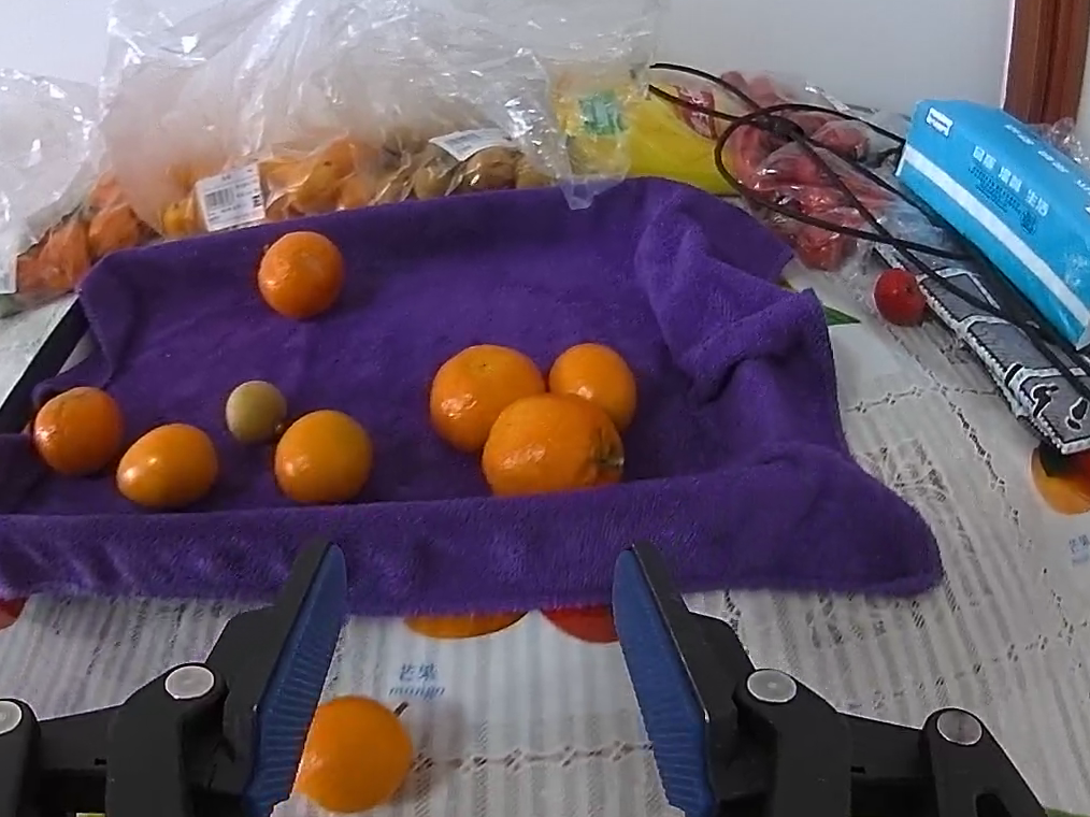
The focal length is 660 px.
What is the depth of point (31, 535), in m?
0.197
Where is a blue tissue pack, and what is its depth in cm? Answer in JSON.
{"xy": [1024, 217], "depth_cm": 23.5}
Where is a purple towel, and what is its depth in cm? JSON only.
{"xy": [680, 507], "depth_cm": 17.9}
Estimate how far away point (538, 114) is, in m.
0.286
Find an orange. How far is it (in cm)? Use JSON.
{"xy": [323, 456], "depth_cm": 21.9}
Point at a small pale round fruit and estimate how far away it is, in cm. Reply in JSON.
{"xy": [253, 411], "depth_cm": 25.4}
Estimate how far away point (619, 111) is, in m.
0.354
